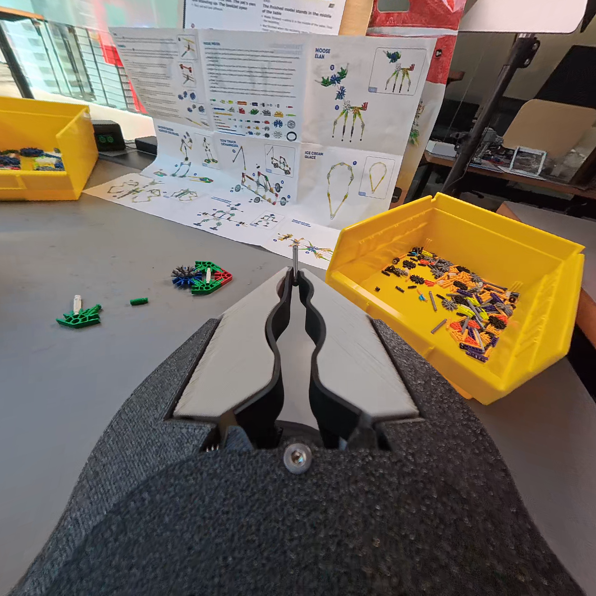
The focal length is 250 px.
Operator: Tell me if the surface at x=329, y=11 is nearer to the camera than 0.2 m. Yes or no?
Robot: No
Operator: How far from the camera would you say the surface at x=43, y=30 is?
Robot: 3.80 m
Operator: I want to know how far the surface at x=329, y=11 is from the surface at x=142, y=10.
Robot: 4.75 m
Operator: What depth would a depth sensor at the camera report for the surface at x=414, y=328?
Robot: 0.25 m
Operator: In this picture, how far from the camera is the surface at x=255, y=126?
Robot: 0.47 m
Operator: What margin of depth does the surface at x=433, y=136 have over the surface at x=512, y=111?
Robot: 1.16 m
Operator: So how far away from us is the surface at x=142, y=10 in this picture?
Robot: 3.22 m
